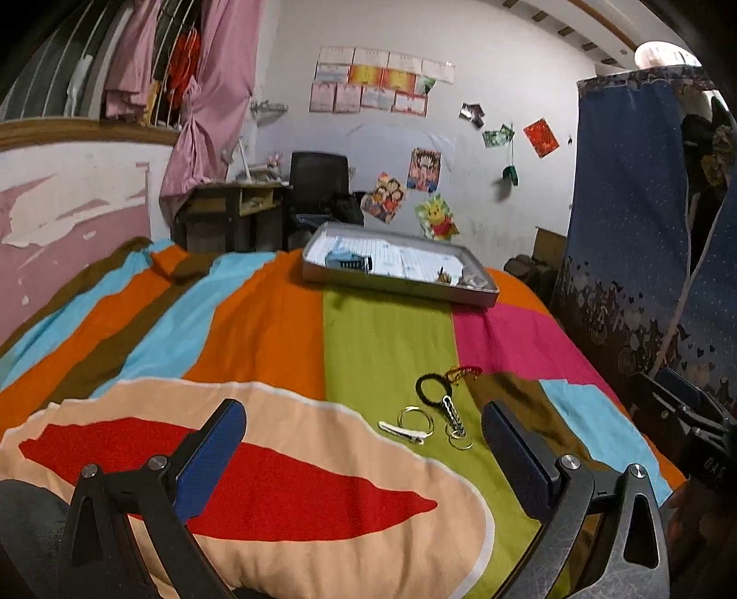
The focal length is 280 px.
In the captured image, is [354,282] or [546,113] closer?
[354,282]

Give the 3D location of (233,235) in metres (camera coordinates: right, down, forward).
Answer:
(-0.580, -0.377, 1.133)

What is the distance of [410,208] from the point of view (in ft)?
7.285

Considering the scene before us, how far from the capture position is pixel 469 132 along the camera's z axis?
1.912 m

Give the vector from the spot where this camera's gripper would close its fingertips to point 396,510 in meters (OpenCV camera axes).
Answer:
(0.029, 0.133, 0.078)

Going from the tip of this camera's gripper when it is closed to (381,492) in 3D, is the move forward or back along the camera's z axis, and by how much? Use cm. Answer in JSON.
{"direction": "forward", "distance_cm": 9.5}

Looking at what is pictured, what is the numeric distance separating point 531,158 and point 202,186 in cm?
262.3

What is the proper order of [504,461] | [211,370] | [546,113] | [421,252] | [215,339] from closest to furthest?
1. [504,461]
2. [211,370]
3. [215,339]
4. [421,252]
5. [546,113]

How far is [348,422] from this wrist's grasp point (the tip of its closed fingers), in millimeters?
176

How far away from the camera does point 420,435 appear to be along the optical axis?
0.996 feet

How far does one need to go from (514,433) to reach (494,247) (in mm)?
2644

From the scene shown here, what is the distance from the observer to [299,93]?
1.753 meters

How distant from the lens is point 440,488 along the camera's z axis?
239 mm

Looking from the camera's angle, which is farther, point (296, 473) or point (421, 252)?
point (421, 252)

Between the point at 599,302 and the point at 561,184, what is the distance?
6.504 ft

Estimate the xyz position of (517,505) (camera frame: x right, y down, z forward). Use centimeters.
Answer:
(15.2, 18.3, 20.5)

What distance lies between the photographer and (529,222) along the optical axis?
2238 millimetres

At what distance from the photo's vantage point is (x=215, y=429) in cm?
8.2

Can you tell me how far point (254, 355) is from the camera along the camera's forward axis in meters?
0.351

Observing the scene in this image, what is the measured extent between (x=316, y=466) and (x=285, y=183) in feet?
6.329

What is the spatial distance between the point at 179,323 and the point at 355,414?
1.238ft

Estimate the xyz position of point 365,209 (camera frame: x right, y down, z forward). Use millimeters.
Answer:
(14, -917, 2226)

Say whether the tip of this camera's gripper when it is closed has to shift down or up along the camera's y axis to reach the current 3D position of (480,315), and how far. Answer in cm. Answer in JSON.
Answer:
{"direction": "up", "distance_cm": 4.3}

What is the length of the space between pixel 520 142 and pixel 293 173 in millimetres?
2019

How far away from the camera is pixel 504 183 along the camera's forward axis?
2.095m

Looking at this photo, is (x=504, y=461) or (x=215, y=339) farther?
(x=215, y=339)

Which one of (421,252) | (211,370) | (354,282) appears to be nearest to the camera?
(211,370)
